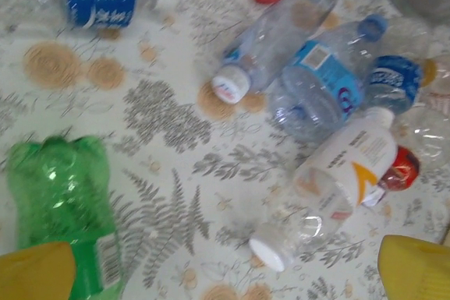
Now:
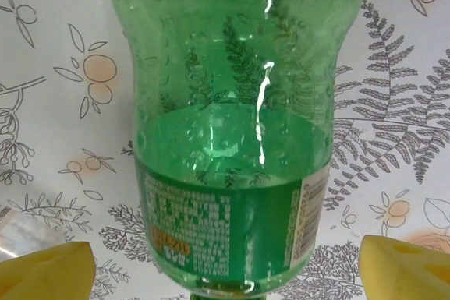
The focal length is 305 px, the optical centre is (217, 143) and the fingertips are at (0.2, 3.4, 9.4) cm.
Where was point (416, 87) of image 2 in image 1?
[168, 205]
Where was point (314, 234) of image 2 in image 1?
[116, 275]
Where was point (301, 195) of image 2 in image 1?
[98, 245]
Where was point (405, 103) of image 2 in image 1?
[166, 213]
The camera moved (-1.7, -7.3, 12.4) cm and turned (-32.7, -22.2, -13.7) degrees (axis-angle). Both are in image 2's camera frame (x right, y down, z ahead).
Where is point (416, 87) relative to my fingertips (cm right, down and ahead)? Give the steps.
In image 1: (168, 205)
Lens distortion: small
Corrected for the turn = (168, 205) rotated by (32.7, 22.2, 13.7) degrees = (299, 24)
Shift in x = 299 - 416 = -117 px
Pixels from centre = 299 - 217 = 82 px
Depth = (focal length * move right - pixels from centre * move ahead) / shift = (305 * (-1.7) - 82 * 12.4) / (-117) = (-518.5 - 1016.8) / (-117) = -1535.3 / (-117) = 13.1 cm
Right of the camera = (x - centre x) * depth / focal length = (416 - 217) * 13.1 / 305 = 8.5 cm
Down from the camera = (y - centre y) * depth / focal length = (87 - 143) * 13.1 / 305 = -2.4 cm
Offset = (right, down, depth) - fingertips = (8.5, -2.4, 13.1) - (0.2, 3.4, 9.4) = (8.3, -5.8, 3.7) cm
Is that point where the fingertips would close? no
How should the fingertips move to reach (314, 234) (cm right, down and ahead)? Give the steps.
In image 1: (116, 275)
Lens distortion: small
Corrected for the turn = (116, 275) rotated by (32.7, 22.2, 13.7) degrees = (237, 80)
Shift in y = 80 - 234 = -154 px
Pixels from centre = 80 - 143 = -63 px
Depth = (focal length * move down - pixels from centre * move ahead) / shift = (305 * (-7.3) - (-63) * 12.4) / (-154) = (-2226.5 - (-781.2)) / (-154) = -1445.3 / (-154) = 9.4 cm
Right of the camera = (x - centre x) * depth / focal length = (314 - 217) * 9.4 / 305 = 3.0 cm
Down from the camera = (y - centre y) * depth / focal length = (234 - 143) * 9.4 / 305 = 2.8 cm
Offset = (right, down, depth) - fingertips = (3.0, 2.8, 9.4) - (0.2, 3.4, 9.4) = (2.8, -0.6, 0.0) cm
Is that point where the fingertips would close? maybe
